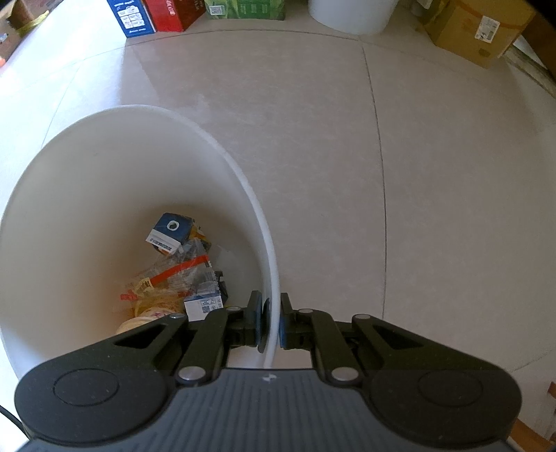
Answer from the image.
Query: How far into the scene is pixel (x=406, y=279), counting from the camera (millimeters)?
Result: 386 mm
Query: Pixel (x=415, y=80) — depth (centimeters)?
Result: 42.7 cm
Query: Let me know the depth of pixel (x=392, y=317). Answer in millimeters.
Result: 380 mm
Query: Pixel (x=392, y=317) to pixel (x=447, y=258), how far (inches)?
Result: 5.9 in
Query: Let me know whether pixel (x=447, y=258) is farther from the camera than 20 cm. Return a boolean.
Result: true
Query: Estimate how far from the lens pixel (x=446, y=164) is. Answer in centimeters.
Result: 40.2 cm
